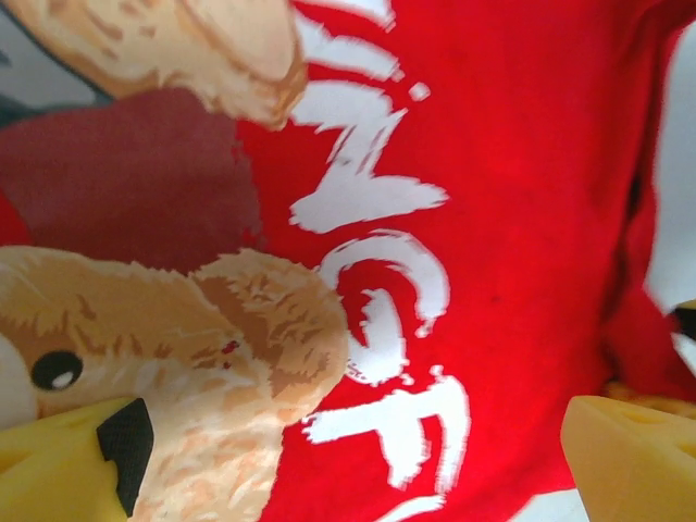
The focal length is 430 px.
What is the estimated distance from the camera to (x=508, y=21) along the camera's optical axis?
153 mm

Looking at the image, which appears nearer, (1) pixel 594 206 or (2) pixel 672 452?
(2) pixel 672 452

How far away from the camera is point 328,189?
0.122 m

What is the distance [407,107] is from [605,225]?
0.120 metres

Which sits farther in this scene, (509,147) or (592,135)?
(592,135)

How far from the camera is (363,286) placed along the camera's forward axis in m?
0.131

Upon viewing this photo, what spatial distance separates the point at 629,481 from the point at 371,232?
0.085 metres

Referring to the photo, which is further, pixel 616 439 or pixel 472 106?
pixel 472 106

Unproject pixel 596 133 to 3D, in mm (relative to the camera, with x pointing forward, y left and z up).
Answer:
(186, -109, 56)

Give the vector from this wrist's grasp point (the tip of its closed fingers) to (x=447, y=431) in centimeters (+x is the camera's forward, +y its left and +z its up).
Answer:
(6.3, -3.5, -2.8)

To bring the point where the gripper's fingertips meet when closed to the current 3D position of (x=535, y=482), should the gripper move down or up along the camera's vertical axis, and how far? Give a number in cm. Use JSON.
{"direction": "down", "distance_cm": 6.6}

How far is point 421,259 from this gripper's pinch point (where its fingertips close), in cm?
6.4

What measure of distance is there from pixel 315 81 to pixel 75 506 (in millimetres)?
108

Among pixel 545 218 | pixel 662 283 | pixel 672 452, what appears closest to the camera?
pixel 672 452

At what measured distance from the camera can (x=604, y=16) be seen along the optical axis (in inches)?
7.11

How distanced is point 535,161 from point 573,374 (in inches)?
3.89

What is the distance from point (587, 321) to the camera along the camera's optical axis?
19.6cm

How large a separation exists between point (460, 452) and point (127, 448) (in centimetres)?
12.1

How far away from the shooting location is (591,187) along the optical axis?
18.7 cm

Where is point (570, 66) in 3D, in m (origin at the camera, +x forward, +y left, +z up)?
(0.174, -0.091, 0.079)

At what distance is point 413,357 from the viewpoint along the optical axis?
5.69 inches

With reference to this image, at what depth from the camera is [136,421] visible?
0.294 ft

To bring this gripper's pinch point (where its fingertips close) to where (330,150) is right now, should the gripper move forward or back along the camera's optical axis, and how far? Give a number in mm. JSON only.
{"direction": "forward", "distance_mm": 28}

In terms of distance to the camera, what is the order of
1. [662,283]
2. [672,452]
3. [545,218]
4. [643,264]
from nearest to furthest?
[672,452], [545,218], [643,264], [662,283]

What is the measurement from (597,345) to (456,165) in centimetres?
12.3

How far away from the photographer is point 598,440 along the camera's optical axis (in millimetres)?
81

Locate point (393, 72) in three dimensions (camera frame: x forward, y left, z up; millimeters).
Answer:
(130, -14, 57)
